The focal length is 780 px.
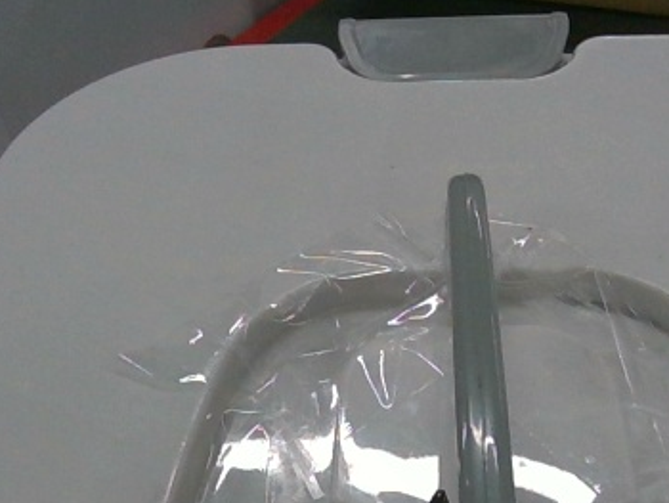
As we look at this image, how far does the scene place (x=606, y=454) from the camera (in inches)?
4.61

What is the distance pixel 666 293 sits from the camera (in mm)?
138

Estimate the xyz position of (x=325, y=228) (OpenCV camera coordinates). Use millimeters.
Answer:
(-2, -5, 163)

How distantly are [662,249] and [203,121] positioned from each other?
115 millimetres

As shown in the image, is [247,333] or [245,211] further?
[245,211]

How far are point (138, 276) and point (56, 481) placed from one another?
0.157 ft

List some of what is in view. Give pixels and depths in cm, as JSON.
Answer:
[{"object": "white lid", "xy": [64, 356], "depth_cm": 14.5}]

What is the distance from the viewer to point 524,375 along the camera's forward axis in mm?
130

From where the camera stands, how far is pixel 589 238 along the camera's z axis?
15.3 centimetres

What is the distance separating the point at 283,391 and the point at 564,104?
106 millimetres

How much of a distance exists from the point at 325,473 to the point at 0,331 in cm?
7.3

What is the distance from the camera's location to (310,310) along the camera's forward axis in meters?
0.146

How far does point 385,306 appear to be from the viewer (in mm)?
146

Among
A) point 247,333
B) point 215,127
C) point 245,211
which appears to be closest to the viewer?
point 247,333

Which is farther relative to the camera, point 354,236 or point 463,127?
point 463,127

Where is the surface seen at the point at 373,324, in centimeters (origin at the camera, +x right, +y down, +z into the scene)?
(0.7, 1.4, 14.3)

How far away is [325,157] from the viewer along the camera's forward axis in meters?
0.183

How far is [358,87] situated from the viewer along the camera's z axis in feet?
0.680
